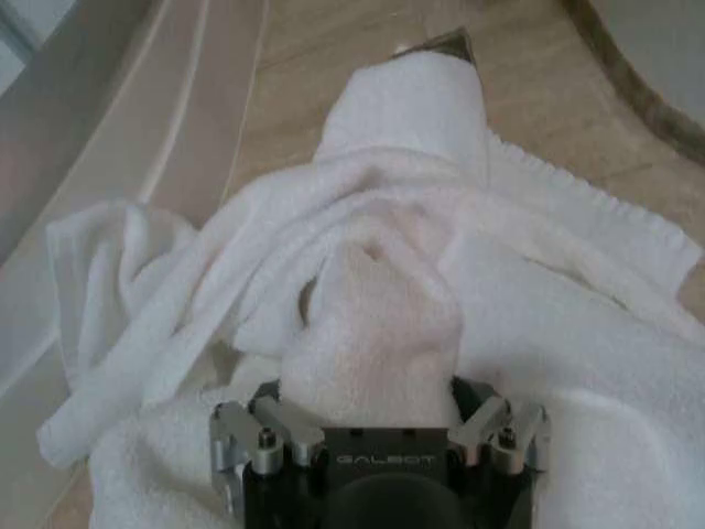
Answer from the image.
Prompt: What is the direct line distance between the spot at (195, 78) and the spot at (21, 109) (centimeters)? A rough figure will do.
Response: About 18 centimeters

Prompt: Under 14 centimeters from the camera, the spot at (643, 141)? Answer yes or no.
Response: No

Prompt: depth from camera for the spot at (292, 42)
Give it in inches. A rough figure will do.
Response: About 19 inches

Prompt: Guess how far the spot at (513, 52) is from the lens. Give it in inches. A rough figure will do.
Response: About 14 inches

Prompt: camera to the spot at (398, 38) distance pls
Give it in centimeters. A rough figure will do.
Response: About 44 centimeters

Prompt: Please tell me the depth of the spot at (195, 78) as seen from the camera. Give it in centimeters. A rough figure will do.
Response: About 42 centimeters

